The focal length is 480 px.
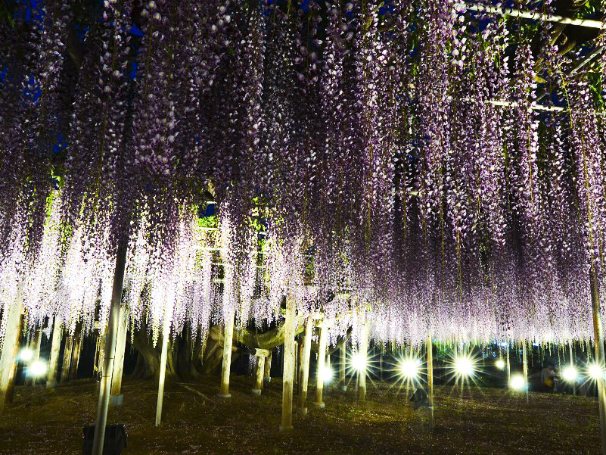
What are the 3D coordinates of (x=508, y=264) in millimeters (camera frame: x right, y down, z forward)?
(3466, 626, 8034)

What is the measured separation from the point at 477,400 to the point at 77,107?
15.6m

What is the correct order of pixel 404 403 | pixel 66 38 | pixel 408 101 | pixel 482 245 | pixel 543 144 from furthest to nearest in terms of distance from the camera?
pixel 404 403 > pixel 482 245 > pixel 543 144 > pixel 408 101 > pixel 66 38

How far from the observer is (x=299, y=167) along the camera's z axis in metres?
4.41

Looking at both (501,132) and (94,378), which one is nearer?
(501,132)

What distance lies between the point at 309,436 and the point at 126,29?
6991mm

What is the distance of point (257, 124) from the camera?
3.62m

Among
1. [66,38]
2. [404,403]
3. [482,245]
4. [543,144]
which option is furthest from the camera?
[404,403]

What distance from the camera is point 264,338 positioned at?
49.4ft

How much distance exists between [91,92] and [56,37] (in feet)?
1.45

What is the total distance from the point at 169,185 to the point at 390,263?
4889 millimetres

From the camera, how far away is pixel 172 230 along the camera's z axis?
16.2 feet

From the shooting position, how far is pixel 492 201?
6112mm

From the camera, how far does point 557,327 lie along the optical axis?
15370mm

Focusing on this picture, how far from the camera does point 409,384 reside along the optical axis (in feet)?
70.5

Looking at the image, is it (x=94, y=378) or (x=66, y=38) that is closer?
(x=66, y=38)

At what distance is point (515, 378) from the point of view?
19.6 metres

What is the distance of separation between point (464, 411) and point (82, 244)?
10.1 meters

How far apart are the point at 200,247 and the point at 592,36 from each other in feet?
23.9

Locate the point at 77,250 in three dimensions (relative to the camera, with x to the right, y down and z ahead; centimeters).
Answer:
(-394, 41, 865)

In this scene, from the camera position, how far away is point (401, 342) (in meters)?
18.2

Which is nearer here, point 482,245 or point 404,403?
point 482,245

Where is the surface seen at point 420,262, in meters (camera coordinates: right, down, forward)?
(2.06, 0.61, 8.42)
